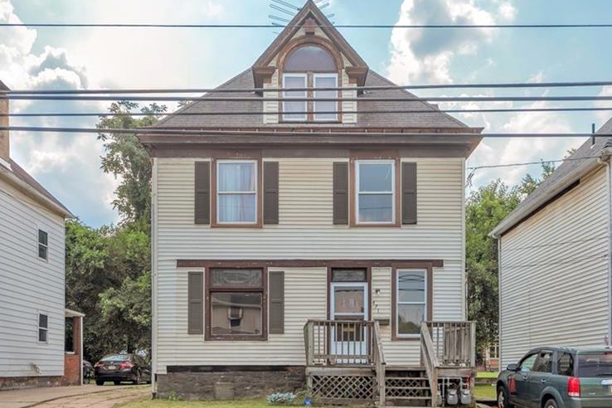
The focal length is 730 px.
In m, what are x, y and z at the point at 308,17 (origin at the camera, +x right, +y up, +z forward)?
(0.07, 4.38, 17.04)

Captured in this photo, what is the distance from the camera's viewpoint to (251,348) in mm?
16400

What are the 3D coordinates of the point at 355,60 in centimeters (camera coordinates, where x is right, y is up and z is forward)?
(116, 338, 1701)

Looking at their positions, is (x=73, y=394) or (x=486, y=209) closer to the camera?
(x=73, y=394)

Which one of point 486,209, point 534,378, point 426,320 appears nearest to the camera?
point 534,378

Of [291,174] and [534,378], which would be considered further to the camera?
[291,174]

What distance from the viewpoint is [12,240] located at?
68.1 feet

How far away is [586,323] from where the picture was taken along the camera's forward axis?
64.3ft

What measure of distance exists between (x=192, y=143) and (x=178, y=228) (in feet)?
6.53

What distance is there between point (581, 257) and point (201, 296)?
418 inches

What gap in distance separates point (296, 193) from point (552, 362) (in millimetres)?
6703

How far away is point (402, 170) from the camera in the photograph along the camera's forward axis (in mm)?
16833

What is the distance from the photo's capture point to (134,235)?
36.8 meters

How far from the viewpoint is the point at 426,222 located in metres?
16.8

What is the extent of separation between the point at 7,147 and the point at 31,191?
5.16ft

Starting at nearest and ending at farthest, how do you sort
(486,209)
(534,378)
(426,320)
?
1. (534,378)
2. (426,320)
3. (486,209)

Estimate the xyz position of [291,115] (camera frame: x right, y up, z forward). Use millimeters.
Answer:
(-343, 2090, 17179)

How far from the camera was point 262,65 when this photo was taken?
672 inches

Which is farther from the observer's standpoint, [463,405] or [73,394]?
[73,394]

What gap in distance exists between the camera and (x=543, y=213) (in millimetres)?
23461

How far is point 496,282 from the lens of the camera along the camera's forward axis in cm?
3414

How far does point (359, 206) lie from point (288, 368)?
404 centimetres

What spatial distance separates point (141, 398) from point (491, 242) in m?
25.1
